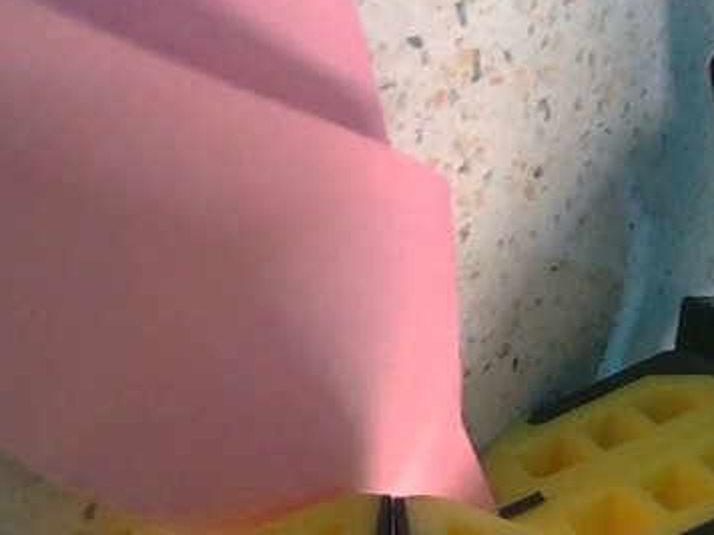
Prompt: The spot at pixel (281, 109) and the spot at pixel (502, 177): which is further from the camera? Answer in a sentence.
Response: Depth comparison of the spot at pixel (281, 109) and the spot at pixel (502, 177): the farther is the spot at pixel (502, 177).

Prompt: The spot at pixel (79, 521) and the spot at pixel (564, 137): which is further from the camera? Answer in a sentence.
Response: Depth comparison of the spot at pixel (79, 521) and the spot at pixel (564, 137): the farther is the spot at pixel (564, 137).

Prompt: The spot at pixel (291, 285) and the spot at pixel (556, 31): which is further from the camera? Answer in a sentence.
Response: Depth comparison of the spot at pixel (291, 285) and the spot at pixel (556, 31): the farther is the spot at pixel (556, 31).

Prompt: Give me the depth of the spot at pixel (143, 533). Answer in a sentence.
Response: The spot at pixel (143, 533) appears at a camera distance of 0.087 metres.

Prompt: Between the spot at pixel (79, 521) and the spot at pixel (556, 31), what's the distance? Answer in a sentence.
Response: The real-world distance between the spot at pixel (79, 521) and the spot at pixel (556, 31) is approximately 0.098 metres.

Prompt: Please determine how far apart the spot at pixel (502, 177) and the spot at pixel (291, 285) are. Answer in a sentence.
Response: Measured in 3D, the distance from the spot at pixel (502, 177) to the spot at pixel (291, 285) is 0.051 metres.

